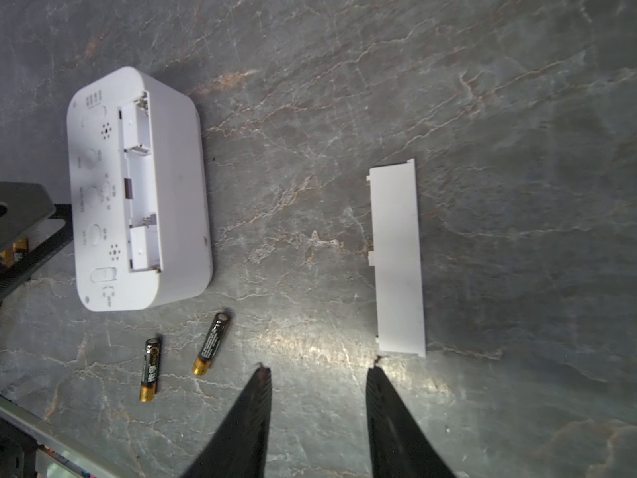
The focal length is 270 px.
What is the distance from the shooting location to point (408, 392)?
0.15 m

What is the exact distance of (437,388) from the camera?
144 millimetres

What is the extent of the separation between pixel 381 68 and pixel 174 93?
13.4 centimetres

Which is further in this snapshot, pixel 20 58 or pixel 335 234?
pixel 20 58

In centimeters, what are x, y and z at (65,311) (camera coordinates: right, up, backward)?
(-24.3, -6.4, -25.6)

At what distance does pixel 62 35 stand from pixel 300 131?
28.4 cm

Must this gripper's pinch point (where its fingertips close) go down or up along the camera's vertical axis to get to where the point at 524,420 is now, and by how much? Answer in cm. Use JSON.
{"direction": "down", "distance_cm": 3.3}

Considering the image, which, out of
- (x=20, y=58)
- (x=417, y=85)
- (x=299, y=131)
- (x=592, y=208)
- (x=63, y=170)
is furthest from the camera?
(x=20, y=58)

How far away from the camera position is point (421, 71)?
145mm

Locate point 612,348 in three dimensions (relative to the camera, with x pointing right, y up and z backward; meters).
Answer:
(0.129, -0.045, -0.120)

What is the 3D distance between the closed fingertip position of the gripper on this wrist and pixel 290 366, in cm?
8.4

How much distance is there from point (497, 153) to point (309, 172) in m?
0.10

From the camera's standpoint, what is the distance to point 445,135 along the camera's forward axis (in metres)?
0.14

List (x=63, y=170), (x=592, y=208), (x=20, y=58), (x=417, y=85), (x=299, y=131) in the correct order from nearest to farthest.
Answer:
(x=592, y=208)
(x=417, y=85)
(x=299, y=131)
(x=63, y=170)
(x=20, y=58)

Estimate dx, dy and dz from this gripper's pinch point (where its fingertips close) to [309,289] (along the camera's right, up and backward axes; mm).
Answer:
(-5, 19, -72)

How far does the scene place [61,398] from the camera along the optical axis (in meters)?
0.26

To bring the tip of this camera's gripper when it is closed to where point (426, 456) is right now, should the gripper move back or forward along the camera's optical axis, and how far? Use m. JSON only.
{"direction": "back", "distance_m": 0.035}

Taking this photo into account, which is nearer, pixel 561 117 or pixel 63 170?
pixel 561 117

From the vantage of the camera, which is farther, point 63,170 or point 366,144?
point 63,170

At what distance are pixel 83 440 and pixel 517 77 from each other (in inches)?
16.37

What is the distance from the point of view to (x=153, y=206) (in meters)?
0.16

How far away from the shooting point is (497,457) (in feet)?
0.45

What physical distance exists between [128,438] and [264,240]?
20.4 cm

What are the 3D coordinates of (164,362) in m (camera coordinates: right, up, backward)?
(-0.121, -0.090, -0.212)

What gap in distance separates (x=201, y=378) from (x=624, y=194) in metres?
0.26

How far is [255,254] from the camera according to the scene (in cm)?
18.2

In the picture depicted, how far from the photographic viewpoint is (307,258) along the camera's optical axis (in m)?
0.17
